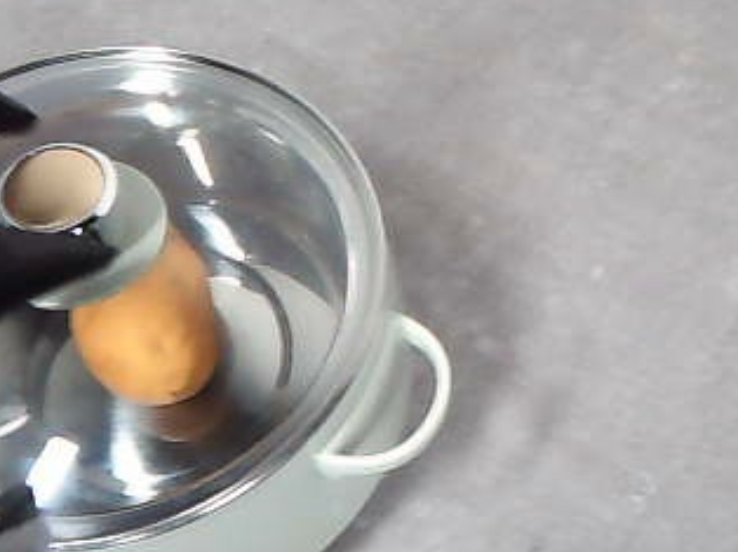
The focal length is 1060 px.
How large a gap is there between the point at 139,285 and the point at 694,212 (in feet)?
1.020

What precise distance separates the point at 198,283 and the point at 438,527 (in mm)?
167

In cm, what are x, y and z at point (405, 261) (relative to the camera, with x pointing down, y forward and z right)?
(-0.8, 59.3, 2.1)

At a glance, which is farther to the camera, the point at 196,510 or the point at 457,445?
the point at 457,445

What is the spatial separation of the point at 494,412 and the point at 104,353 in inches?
7.82

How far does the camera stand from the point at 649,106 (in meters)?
0.631

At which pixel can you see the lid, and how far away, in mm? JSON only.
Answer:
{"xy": [238, 196], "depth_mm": 523}

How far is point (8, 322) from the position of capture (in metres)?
0.536

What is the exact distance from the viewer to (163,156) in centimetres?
51.4

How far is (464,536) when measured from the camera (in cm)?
51.3

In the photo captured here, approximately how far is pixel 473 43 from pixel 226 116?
0.749 ft

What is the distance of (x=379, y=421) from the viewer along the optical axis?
1.422 feet

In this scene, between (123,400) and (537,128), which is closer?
(123,400)

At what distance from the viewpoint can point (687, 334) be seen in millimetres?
555

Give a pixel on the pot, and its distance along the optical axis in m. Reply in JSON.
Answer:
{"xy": [356, 428], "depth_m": 0.424}

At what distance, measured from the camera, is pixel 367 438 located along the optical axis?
430mm

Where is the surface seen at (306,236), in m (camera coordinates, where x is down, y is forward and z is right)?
(-0.019, 0.506, -0.030)

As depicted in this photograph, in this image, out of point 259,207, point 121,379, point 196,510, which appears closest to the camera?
point 196,510

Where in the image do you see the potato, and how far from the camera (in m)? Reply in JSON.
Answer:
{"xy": [146, 334], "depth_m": 0.469}

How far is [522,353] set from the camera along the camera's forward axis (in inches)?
22.00
